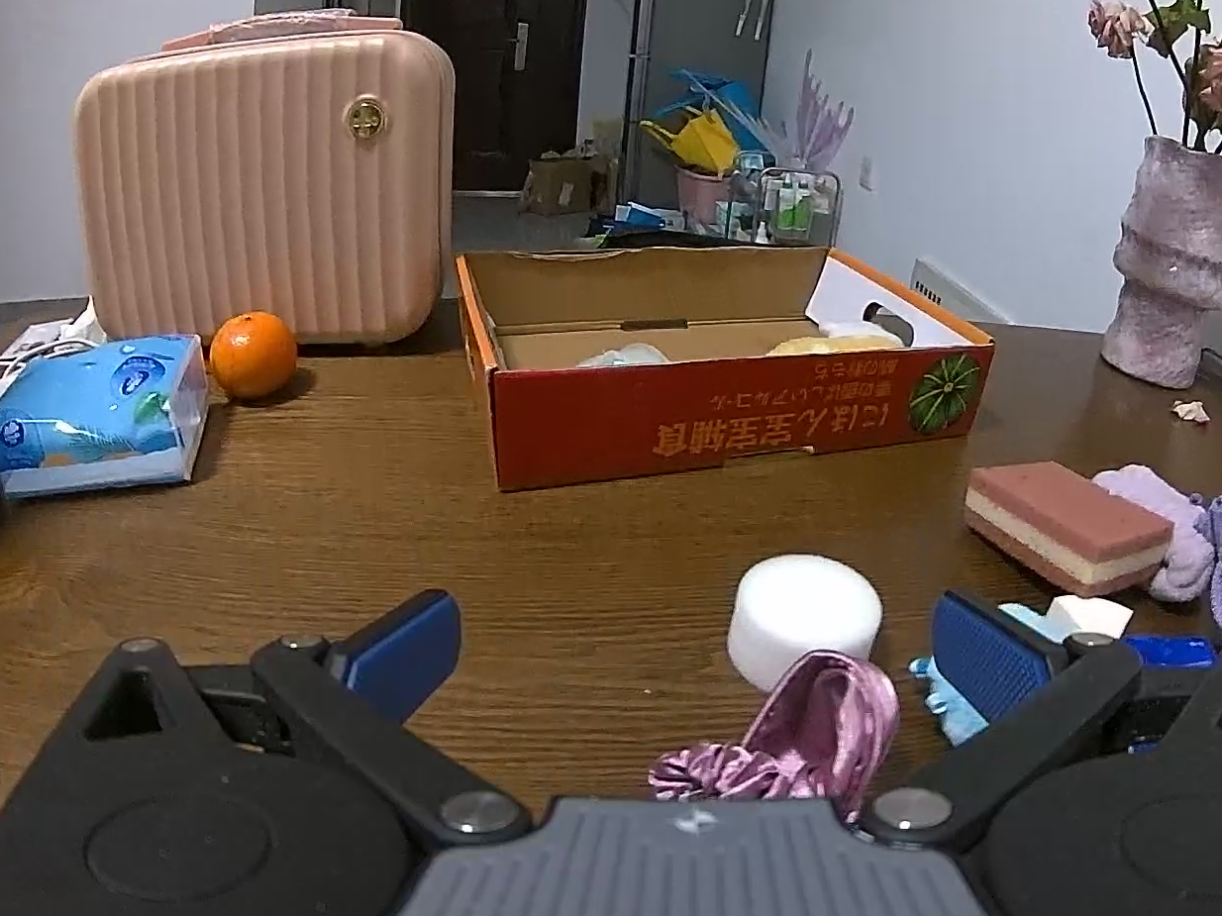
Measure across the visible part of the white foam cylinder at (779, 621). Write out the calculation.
Actual size ≈ 6.4 cm
Edge pixels: (726, 640), (875, 589)
Size in pixels = √((875 − 726)² + (640 − 589)²) = 157 px
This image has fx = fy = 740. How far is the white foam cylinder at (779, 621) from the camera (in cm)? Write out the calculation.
Depth = focal length × actual size / size in pixels = 740 × 6.4 / 157 = 30.2 cm
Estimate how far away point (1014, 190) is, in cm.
126.0
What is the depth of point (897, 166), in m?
1.74
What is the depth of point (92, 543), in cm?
28.9
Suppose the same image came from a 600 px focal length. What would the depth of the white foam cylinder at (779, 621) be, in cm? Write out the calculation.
Depth = focal length × actual size / size in pixels = 600 × 6.4 / 157 = 24.5 cm
